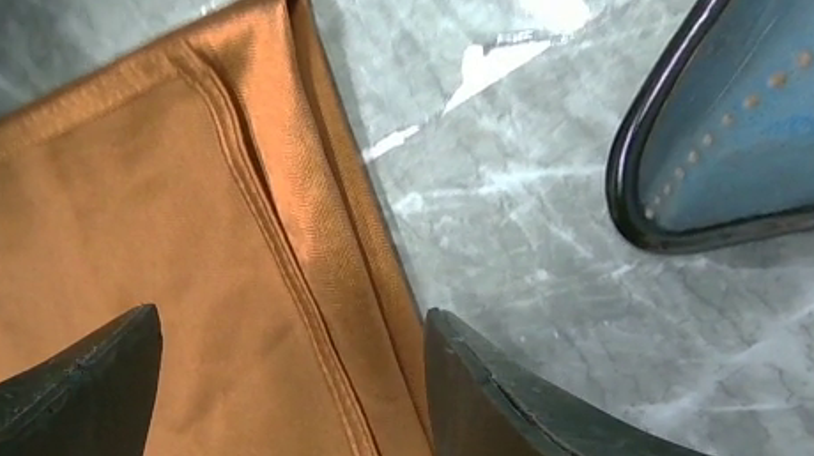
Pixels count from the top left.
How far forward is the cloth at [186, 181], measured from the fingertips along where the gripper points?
~6.0 centimetres

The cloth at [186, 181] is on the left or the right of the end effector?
left

